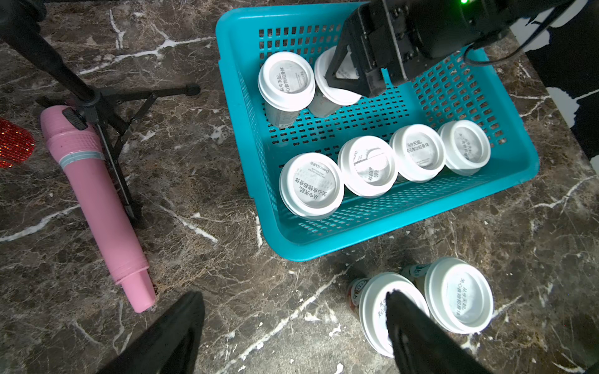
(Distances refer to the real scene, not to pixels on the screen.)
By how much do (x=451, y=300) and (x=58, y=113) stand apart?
1.543ft

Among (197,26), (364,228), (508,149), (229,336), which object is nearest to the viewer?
(364,228)

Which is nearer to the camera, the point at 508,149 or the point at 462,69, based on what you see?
the point at 508,149

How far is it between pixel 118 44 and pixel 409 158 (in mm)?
434

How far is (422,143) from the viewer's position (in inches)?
10.73

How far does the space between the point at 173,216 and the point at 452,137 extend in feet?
1.206

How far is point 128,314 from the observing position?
0.759 feet

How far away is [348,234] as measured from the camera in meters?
0.191

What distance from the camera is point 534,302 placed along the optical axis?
325mm

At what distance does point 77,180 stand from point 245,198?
0.179 meters

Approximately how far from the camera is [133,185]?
0.266 m

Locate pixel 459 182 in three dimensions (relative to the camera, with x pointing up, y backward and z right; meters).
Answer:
(-0.001, -0.261, 0.206)

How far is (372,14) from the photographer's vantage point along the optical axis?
17.4cm

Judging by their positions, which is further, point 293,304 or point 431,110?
point 431,110

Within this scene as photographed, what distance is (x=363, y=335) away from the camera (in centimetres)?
26.9

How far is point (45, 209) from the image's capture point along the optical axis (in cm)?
24.2

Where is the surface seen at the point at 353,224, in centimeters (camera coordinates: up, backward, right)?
(-3.9, -20.3, 5.7)
